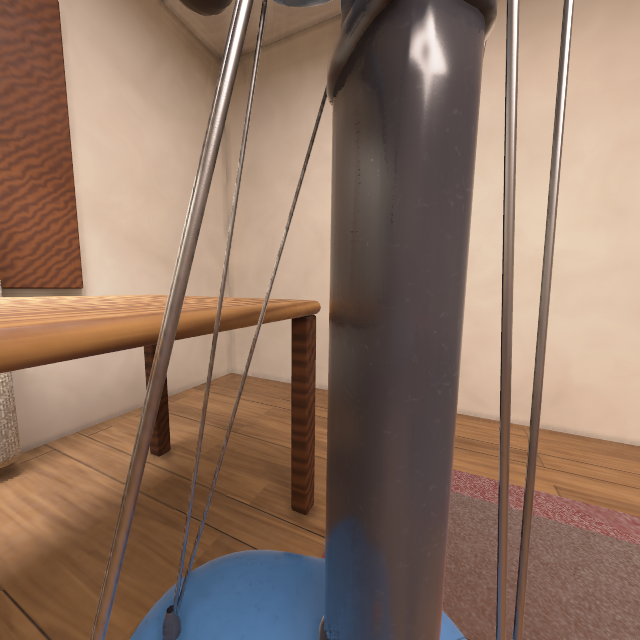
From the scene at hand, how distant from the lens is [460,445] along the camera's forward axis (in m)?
1.47

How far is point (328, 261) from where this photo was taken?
212.9 cm

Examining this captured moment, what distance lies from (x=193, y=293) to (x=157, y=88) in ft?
4.55

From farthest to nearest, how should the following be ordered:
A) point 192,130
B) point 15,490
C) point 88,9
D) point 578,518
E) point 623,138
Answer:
1. point 192,130
2. point 88,9
3. point 623,138
4. point 15,490
5. point 578,518

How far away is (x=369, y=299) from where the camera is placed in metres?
0.26

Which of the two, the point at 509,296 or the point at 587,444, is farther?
the point at 587,444

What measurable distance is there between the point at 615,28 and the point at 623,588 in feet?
7.69

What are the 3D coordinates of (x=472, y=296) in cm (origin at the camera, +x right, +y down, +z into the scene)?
(96.1, -14.8, 174.6)

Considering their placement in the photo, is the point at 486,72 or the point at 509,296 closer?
the point at 509,296

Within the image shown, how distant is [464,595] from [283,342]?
186.6 cm

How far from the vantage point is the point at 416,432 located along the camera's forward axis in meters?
0.26

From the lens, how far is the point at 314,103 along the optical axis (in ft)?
6.73

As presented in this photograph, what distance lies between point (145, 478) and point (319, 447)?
78.7 cm

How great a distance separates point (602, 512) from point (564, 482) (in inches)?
7.24

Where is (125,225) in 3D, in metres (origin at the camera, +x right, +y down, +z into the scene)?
(-1.210, -0.588, 1.723)

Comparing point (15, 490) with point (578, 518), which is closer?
point (578, 518)

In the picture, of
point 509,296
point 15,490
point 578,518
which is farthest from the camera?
point 15,490

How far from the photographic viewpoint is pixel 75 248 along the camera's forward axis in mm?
1468

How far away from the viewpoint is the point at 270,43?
215.0 cm

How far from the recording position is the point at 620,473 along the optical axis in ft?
4.14

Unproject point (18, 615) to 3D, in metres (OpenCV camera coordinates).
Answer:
(-0.754, 0.739, 0.693)

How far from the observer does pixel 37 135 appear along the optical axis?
51.56 inches

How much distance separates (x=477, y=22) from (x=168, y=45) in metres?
2.62
